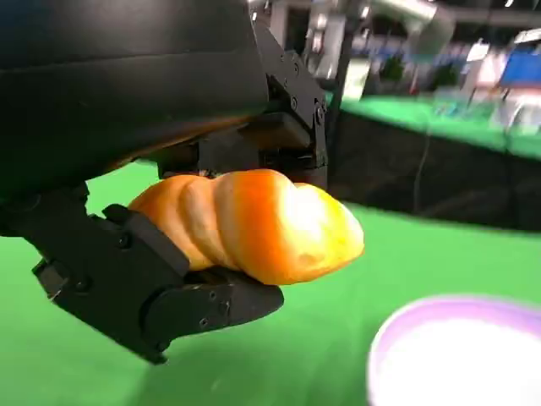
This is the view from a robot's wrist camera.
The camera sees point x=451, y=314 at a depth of 233 millimetres.
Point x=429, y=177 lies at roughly 809 millimetres from the camera.
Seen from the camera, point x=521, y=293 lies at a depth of 290 millimetres.
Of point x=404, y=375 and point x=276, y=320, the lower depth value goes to point x=404, y=375.
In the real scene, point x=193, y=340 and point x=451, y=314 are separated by 178 millimetres, point to point.
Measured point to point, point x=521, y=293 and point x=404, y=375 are 173 millimetres apart.
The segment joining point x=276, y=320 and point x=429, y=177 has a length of 703 millimetres.
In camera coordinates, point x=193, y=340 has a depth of 210 millimetres.
